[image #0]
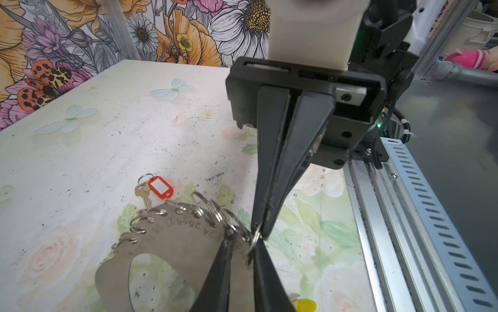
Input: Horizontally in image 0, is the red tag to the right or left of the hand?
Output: Left
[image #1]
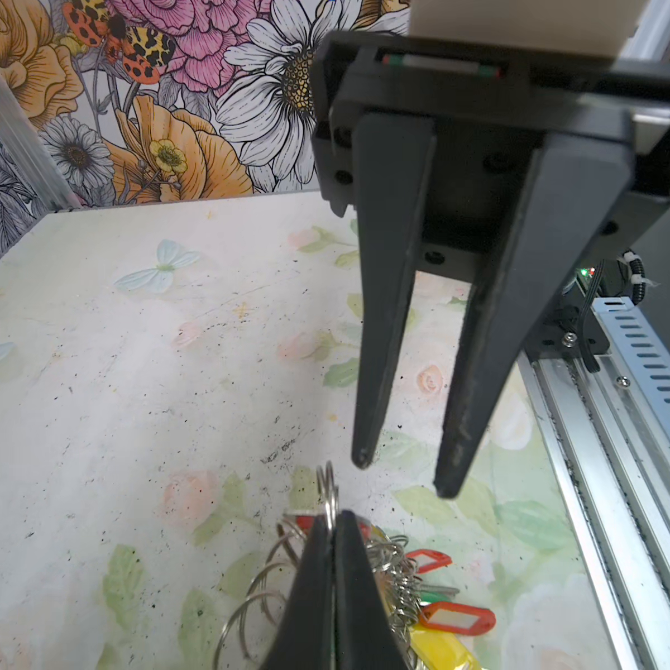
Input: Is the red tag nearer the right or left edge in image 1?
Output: Right
